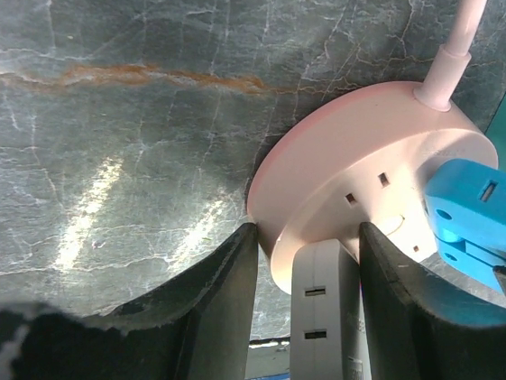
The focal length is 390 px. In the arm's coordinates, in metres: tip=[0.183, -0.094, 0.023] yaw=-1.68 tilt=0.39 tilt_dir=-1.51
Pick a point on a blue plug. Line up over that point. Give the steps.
Blue plug: pixel (503, 220)
Where the gripper would land: (288, 192)
Error right in the picture ≈ 0.046 m
Error up in the picture ≈ 0.031 m (as if seen from straight overhead; perspective puts the point's pixel below the landing spot)
Picture right, in the arm's axes = (cos(yaw), sin(yaw)) = (cos(-1.68), sin(-1.68)) = (-0.109, -0.994)
Picture up, in the arm's axes = (-sin(yaw), cos(yaw)) = (0.994, -0.109)
Move = error right · picture right + error up · picture up = 0.046 · (-0.109, -0.994) + 0.031 · (0.994, -0.109) = (0.026, -0.049) m
New position = tip + move = (0.183, -0.094) + (0.026, -0.049) = (0.209, -0.143) m
Length of the move = √(0.026² + (-0.049)²) = 0.055 m
Lined up to begin with (within 0.02 m)? 0.055 ≥ 0.02, so no
